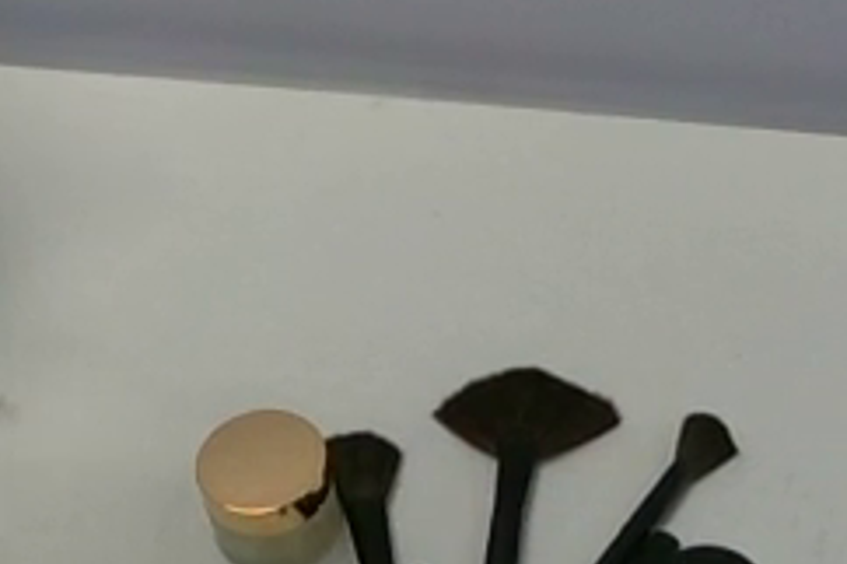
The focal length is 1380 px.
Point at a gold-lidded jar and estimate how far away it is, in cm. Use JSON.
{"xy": [260, 464], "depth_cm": 57.6}
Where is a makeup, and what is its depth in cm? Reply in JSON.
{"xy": [526, 418], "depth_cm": 62.8}
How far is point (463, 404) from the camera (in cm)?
64.1
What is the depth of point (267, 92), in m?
0.799
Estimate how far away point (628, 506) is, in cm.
60.1
